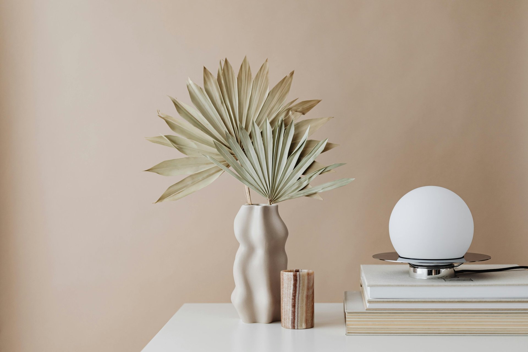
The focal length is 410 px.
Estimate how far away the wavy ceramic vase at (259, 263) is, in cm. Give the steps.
Edges: (262, 204), (257, 322)
Real size ~ 28.2 cm
Size in pixels = sqrt((262 - 257)**2 + (322 - 204)**2) = 118 px
Depth = focal length * real size / size in pixels = 410 * 28.2 / 118 = 98.0 cm
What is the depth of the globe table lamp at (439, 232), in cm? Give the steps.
Edges: (372, 256), (489, 256)
Real size ~ 24.6 cm
Size in pixels = 489 - 372 = 117 px
Depth = focal length * real size / size in pixels = 410 * 24.6 / 117 = 86.2 cm
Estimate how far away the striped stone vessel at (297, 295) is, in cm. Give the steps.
Edges: (297, 269), (297, 329)
Real size ~ 13.4 cm
Size in pixels = 329 - 269 = 60 px
Depth = focal length * real size / size in pixels = 410 * 13.4 / 60 = 91.6 cm
